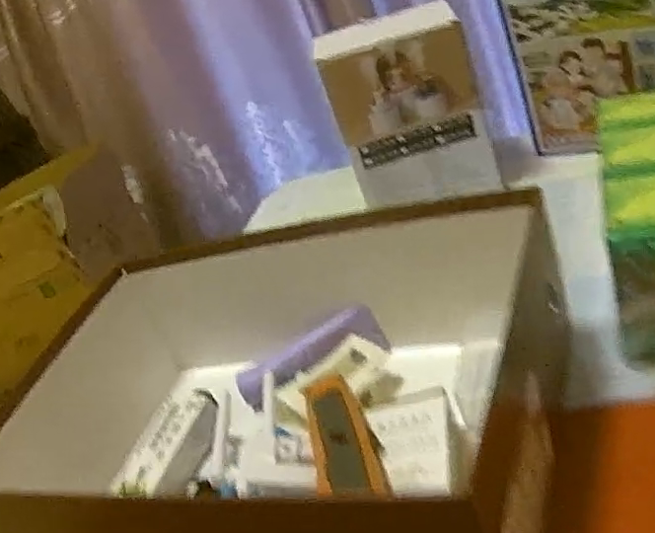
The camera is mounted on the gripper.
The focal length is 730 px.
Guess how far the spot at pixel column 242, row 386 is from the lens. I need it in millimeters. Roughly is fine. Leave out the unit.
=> 544
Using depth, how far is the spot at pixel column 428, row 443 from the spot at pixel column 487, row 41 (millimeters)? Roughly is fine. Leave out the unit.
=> 1362
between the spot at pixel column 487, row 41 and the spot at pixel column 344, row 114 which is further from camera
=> spot at pixel column 487, row 41
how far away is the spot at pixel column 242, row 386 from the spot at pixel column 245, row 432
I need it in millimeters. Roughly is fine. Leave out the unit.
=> 34
